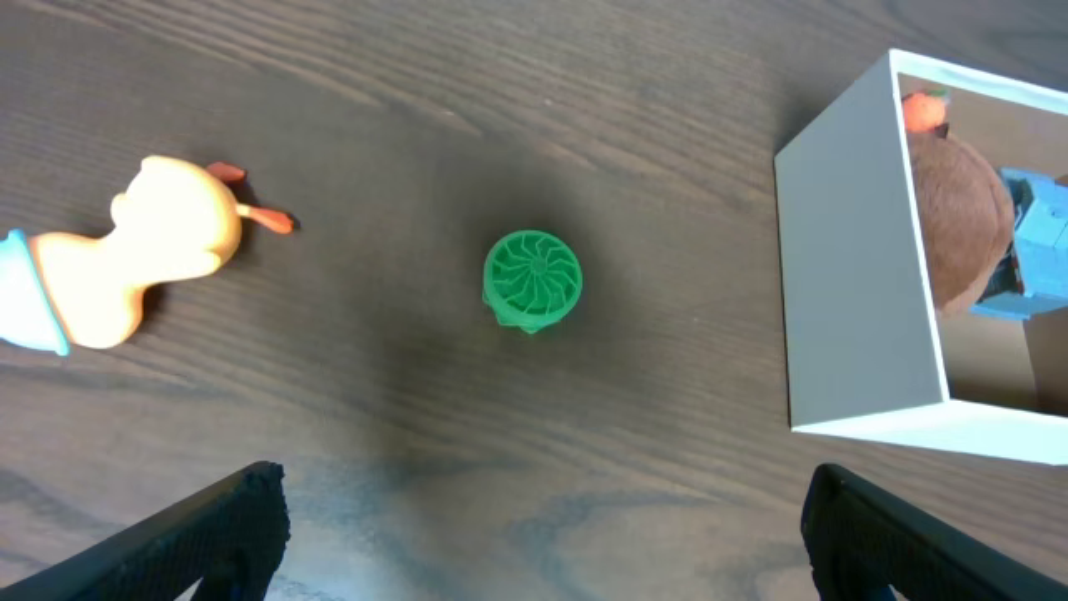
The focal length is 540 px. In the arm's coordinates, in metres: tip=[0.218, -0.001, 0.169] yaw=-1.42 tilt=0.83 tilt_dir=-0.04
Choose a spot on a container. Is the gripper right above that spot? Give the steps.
Container: pixel (860, 286)
Where the gripper would land: (455, 495)
Error right in the picture ≈ 0.189 m
Error up in the picture ≈ 0.101 m
Picture right, in the arm's axes = (cos(yaw), sin(yaw)) = (cos(-1.42), sin(-1.42)) = (0.150, -0.989)
Picture up, in the arm's axes = (-sin(yaw), cos(yaw)) = (0.989, 0.150)
Move = error right × picture right + error up × picture up = 0.189 × (0.150, -0.989) + 0.101 × (0.989, 0.150) = (0.128, -0.172) m
Goal = tip + move = (0.218, -0.001) + (0.128, -0.172) = (0.346, -0.173) m
Length of the move = √(0.128² + (-0.172)²) = 0.214 m
Lined up (within 0.02 m)? 0.214 ≥ 0.02, so no
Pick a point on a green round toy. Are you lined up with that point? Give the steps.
Green round toy: pixel (533, 279)
Where the gripper would land: (455, 495)
Error right in the picture ≈ 0.030 m
Error up in the picture ≈ 0.105 m
Picture right, in the arm's axes = (cos(yaw), sin(yaw)) = (cos(-1.42), sin(-1.42)) = (0.150, -0.989)
Picture up, in the arm's axes = (-sin(yaw), cos(yaw)) = (0.989, 0.150)
Move = error right × picture right + error up × picture up = 0.030 × (0.150, -0.989) + 0.105 × (0.989, 0.150) = (0.108, -0.014) m
Goal = tip + move = (0.218, -0.001) + (0.108, -0.014) = (0.326, -0.015) m
Length of the move = √(0.108² + (-0.014)²) = 0.109 m
Lined up (within 0.02 m)? 0.109 ≥ 0.02, so no
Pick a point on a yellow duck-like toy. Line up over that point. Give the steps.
Yellow duck-like toy: pixel (159, 242)
Where the gripper would land: (455, 495)
Error right in the picture ≈ -0.139 m
Error up in the picture ≈ 0.102 m
Picture right, in the arm's axes = (cos(yaw), sin(yaw)) = (cos(-1.42), sin(-1.42)) = (0.150, -0.989)
Picture up, in the arm's axes = (-sin(yaw), cos(yaw)) = (0.989, 0.150)
Move = error right × picture right + error up × picture up = -0.139 × (0.150, -0.989) + 0.102 × (0.989, 0.150) = (0.080, 0.153) m
Goal = tip + move = (0.218, -0.001) + (0.080, 0.153) = (0.298, 0.152) m
Length of the move = √(0.080² + 0.153²) = 0.173 m
Already lined up (within 0.02 m)? 0.173 ≥ 0.02, so no
